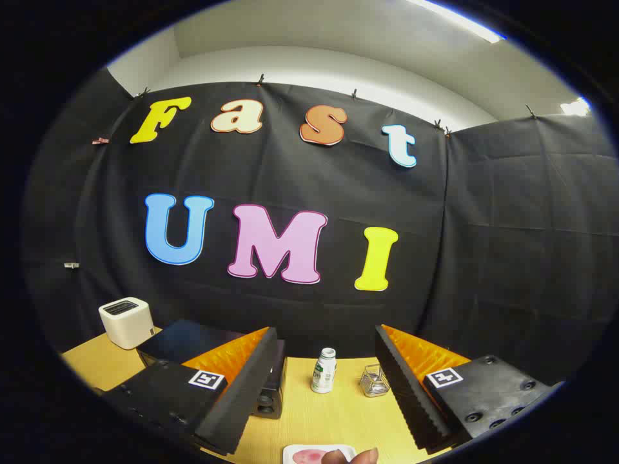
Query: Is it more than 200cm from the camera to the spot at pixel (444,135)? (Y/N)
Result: N.
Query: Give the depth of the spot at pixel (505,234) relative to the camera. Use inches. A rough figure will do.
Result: That's 24in.
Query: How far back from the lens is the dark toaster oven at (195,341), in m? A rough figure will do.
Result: I'd say 0.40m.
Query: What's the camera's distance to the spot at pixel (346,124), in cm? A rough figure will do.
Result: Approximately 87cm.
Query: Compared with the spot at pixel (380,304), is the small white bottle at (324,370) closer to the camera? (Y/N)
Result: Y.
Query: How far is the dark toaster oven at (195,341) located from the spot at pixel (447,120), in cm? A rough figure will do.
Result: About 181cm, straight-line.
